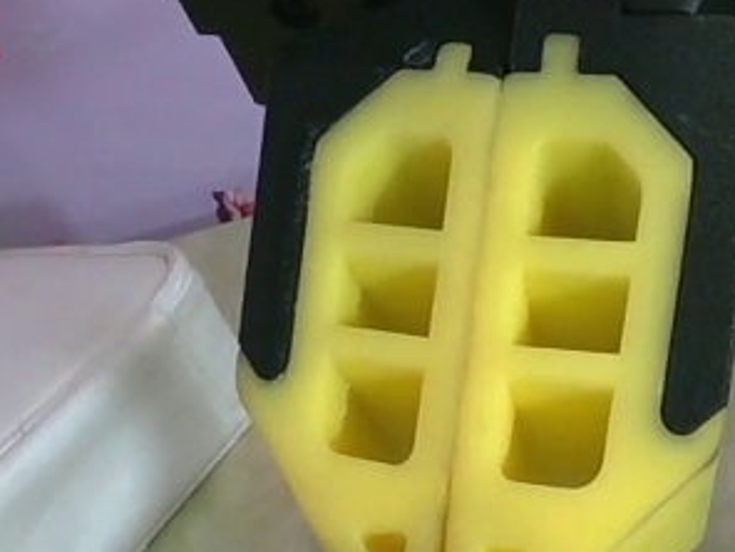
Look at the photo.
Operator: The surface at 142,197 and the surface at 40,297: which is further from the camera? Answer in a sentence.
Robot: Of the surface at 142,197 and the surface at 40,297, the one with the larger depth is the surface at 142,197.
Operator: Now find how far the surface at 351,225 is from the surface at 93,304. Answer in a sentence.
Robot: The real-world distance between the surface at 93,304 and the surface at 351,225 is approximately 41.2 cm.
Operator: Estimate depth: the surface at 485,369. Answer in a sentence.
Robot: The depth of the surface at 485,369 is 9.5 cm.
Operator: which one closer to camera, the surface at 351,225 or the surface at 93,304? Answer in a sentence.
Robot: Of the surface at 351,225 and the surface at 93,304, the camera is closer to the surface at 351,225.
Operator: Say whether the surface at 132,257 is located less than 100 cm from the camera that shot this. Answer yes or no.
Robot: yes
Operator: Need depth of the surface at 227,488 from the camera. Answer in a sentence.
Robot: The surface at 227,488 is at a depth of 47.7 cm.
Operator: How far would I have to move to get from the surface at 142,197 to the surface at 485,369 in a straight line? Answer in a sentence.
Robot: The vector from the surface at 142,197 to the surface at 485,369 has a length of 76.8 cm.
